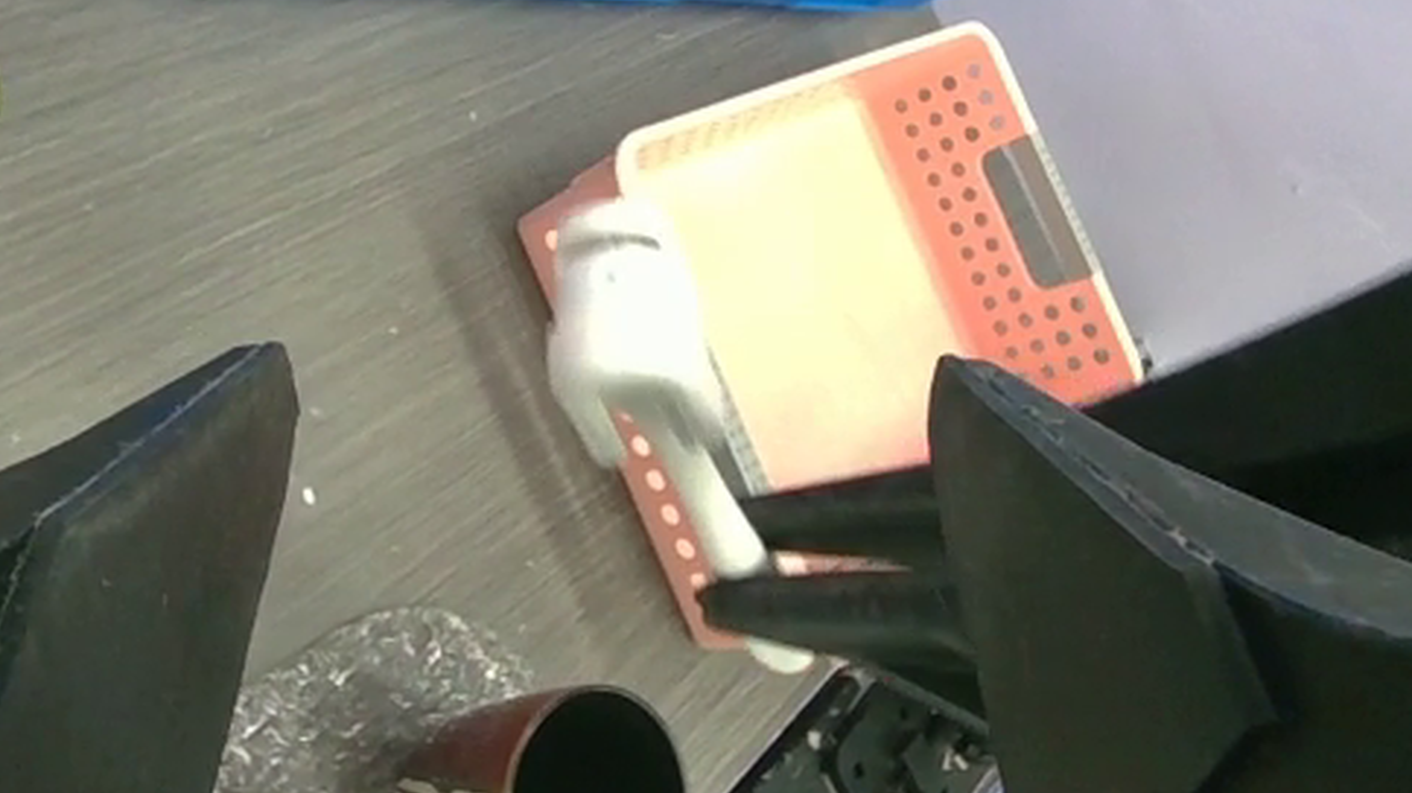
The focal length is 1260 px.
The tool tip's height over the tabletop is 289mm.
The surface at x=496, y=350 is 0mm above the tabletop.
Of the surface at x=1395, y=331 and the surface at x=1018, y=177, the surface at x=1018, y=177 is lower.
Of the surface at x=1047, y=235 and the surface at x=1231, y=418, the surface at x=1047, y=235 is lower.
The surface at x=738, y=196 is 0mm above the tabletop.
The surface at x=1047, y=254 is 66mm above the tabletop.
